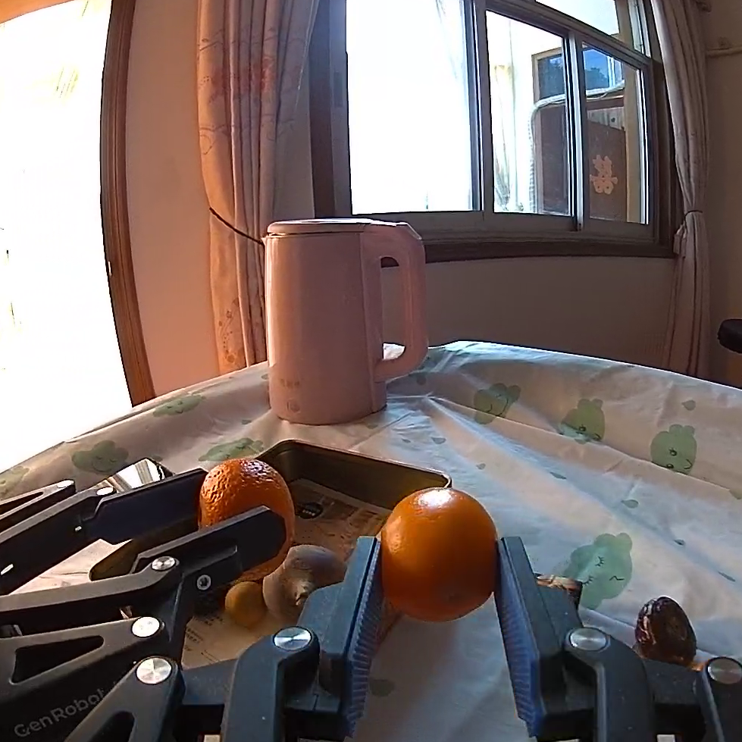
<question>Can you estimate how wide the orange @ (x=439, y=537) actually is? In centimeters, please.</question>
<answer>2.9 cm</answer>
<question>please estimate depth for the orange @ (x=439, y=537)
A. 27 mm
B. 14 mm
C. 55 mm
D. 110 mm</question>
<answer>D.</answer>
